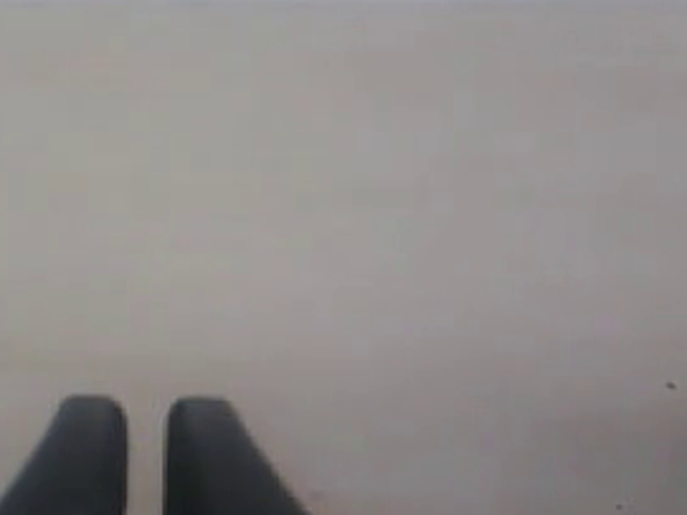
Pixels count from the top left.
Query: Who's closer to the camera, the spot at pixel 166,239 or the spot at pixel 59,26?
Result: the spot at pixel 166,239
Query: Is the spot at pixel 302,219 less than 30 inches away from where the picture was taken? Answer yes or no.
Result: yes
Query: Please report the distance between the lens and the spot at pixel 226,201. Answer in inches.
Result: 20.2 inches
